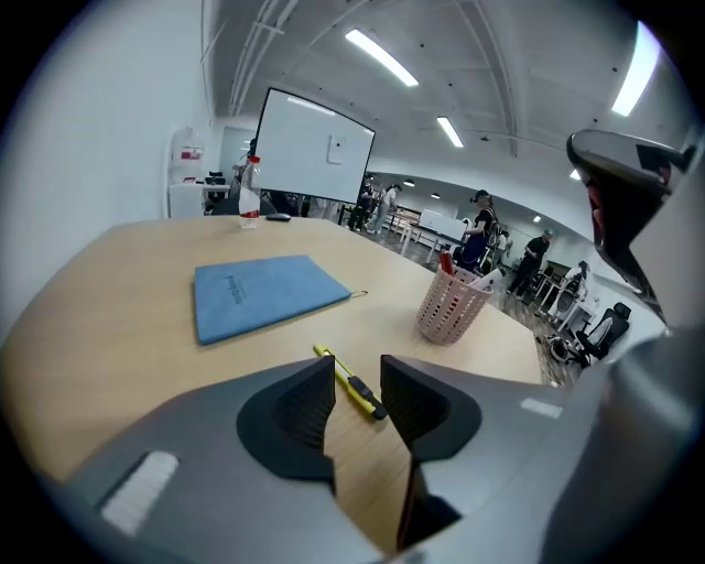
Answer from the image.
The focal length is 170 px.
[INFO] point x=475, y=237 depth value: 2006 millimeters.
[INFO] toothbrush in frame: No.
[INFO] viewer distance to the knife: 142 millimeters.
[INFO] pink basket position in the image: x=452, y=306
[INFO] point x=268, y=183 observed depth: 1188 millimeters.
